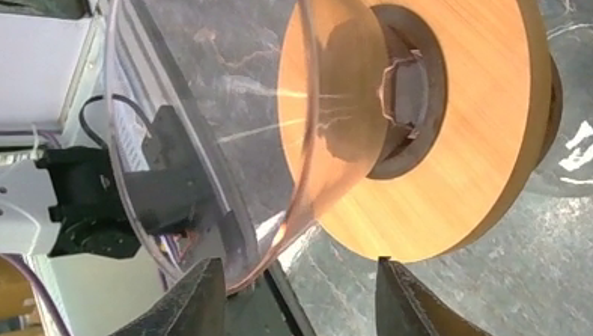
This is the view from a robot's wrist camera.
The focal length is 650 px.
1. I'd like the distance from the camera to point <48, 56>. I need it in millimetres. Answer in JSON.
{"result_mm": 822}
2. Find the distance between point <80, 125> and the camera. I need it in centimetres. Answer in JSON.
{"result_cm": 84.6}
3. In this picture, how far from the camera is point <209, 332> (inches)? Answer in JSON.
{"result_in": 4.8}
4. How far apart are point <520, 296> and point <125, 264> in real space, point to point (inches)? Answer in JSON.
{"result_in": 20.6}
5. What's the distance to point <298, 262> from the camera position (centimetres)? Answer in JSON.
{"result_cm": 51.0}
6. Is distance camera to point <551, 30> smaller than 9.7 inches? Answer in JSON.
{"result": false}
